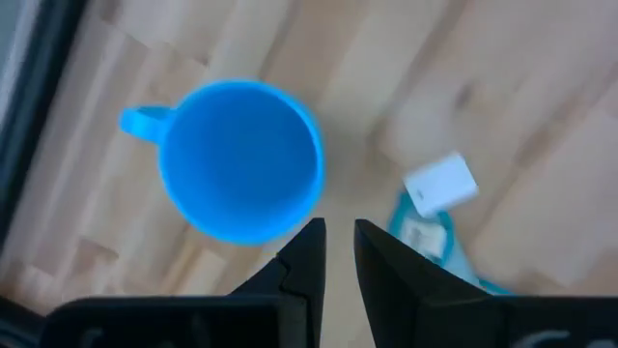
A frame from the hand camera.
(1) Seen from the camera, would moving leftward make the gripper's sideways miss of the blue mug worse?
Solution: no
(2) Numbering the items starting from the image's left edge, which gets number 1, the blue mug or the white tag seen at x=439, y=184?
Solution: the blue mug
